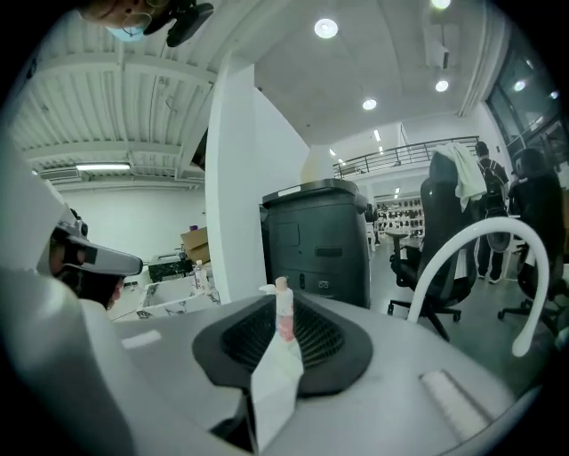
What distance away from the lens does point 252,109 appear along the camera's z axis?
73.2cm

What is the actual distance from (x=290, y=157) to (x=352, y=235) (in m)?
2.266

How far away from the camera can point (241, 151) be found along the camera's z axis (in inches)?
26.41

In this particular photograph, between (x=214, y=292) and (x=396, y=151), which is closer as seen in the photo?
(x=214, y=292)

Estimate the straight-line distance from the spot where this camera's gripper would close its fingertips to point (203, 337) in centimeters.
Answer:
7.2

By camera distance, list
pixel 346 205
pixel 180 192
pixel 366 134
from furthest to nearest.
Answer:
pixel 366 134
pixel 180 192
pixel 346 205

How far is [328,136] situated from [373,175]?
2.622m

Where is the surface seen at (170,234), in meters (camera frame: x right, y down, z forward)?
(-2.999, 0.212, 2.909)

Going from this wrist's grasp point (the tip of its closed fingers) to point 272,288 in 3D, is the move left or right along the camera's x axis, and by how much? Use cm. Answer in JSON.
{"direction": "left", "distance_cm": 3.0}

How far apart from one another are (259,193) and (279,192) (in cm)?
16.7

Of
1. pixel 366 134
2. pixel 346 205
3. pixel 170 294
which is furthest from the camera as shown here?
pixel 366 134

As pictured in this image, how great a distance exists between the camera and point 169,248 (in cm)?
285.6

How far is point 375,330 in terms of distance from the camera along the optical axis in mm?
47

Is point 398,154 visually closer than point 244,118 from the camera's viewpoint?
No

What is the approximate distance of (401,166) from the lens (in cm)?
394.1

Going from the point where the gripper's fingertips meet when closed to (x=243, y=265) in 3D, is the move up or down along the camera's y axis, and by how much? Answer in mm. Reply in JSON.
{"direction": "down", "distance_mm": 145}

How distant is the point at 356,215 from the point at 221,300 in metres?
0.834

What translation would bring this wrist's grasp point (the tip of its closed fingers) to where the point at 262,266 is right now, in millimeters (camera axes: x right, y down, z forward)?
(-115, 176, 636)

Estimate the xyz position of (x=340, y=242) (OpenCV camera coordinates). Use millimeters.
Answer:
(248, 70, 557)

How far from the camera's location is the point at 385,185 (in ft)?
14.870

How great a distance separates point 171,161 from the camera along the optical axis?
2.224 meters

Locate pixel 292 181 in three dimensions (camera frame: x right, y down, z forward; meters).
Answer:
(0.157, -0.812, 2.325)

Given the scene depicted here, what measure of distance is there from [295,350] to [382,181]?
20.311ft

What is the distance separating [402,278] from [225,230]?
1.128 metres

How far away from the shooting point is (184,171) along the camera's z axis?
2524 mm

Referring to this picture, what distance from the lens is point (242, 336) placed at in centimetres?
6.3

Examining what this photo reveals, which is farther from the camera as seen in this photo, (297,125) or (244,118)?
(297,125)
